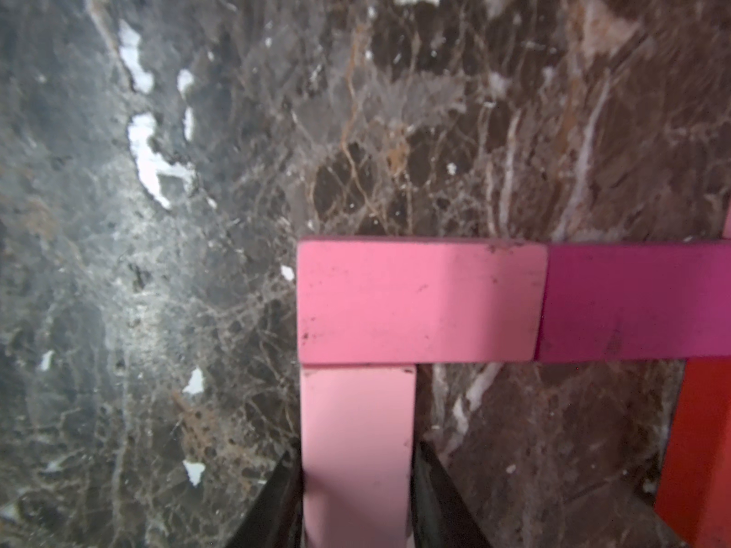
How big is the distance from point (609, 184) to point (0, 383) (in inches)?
7.07

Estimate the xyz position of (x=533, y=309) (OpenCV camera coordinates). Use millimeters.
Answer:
(42, 8, 78)

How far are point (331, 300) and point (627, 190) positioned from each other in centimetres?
9.0

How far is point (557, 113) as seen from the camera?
0.085 metres

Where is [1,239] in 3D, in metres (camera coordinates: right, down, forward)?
(-0.094, -0.008, 0.076)

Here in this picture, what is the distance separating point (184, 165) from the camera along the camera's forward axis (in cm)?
7.8

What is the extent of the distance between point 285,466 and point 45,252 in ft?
0.268

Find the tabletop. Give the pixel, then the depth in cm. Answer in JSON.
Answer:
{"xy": [87, 284], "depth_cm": 8.0}

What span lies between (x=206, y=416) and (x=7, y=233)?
0.223 ft

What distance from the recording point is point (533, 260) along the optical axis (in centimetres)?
7.6

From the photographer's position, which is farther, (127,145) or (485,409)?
(485,409)

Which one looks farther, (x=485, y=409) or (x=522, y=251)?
(x=485, y=409)

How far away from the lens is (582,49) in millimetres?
83

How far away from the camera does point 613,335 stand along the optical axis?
0.267 ft

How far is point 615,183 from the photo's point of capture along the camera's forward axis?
0.090m

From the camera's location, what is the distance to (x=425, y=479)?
77 millimetres

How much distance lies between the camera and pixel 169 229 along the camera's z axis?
8.0 cm

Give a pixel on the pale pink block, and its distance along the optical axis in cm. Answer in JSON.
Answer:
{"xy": [358, 408], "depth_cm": 7.9}
